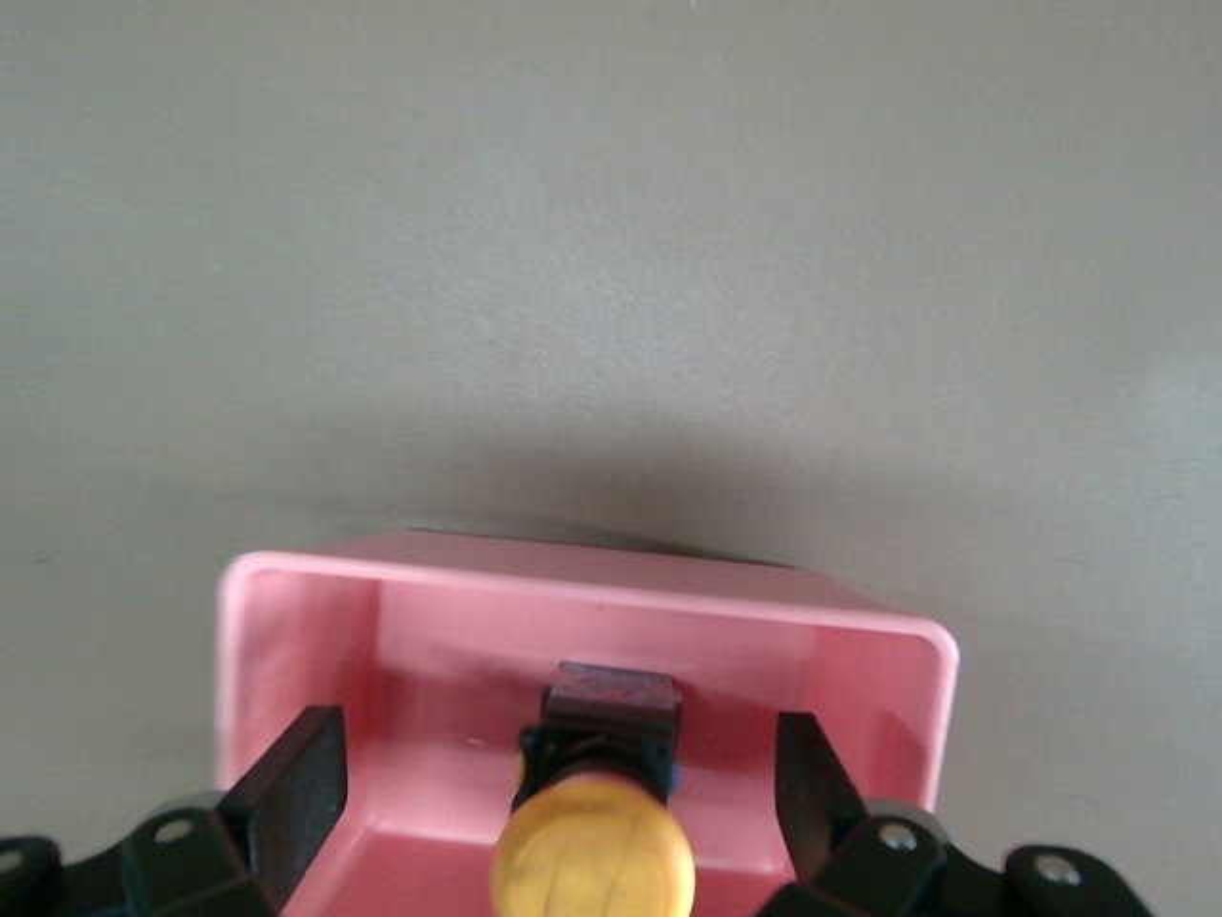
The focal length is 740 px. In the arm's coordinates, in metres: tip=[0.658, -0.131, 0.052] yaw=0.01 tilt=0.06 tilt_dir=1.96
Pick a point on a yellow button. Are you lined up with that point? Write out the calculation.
Yellow button: at (592, 845)
Where the gripper would land: (567, 730)
Gap right in the image ≈ 0.007 m
Gap up in the image ≈ -0.006 m
Image right, in the arm's axes = (cos(yaw), sin(yaw)) = (cos(0.01), sin(0.01)) = (1.000, 0.010)
Image up, in the arm's axes = (-sin(yaw), cos(yaw)) = (-0.010, 1.000)
Move = gap right × image right + gap up × image up = 0.007 × (1.000, 0.010) + (-0.006) × (-0.010, 1.000) = (0.007, -0.006) m
New position = tip + move = (0.658, -0.131) + (0.007, -0.006) = (0.665, -0.137) m
Distance to move = √(0.007² + (-0.006)²) = 0.009 m
Lined up (within 0.02 m)? 0.009 < 0.02, so yes
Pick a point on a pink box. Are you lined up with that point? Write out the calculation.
Pink box: at (430, 631)
Where the gripper would land: (567, 730)
Gap right in the image ≈ -0.044 m
Gap up in the image ≈ 0.008 m
Image right, in the arm's axes = (cos(yaw), sin(yaw)) = (cos(0.01), sin(0.01)) = (1.000, 0.010)
Image up, in the arm's axes = (-sin(yaw), cos(yaw)) = (-0.010, 1.000)
Move = gap right × image right + gap up × image up = -0.044 × (1.000, 0.010) + 0.008 × (-0.010, 1.000) = (-0.044, 0.008) m
New position = tip + move = (0.658, -0.131) + (-0.044, 0.008) = (0.614, -0.123) m
Distance to move = √((-0.044)² + 0.008²) = 0.045 m
Lined up (within 0.02 m)? 0.045 ≥ 0.02, so no
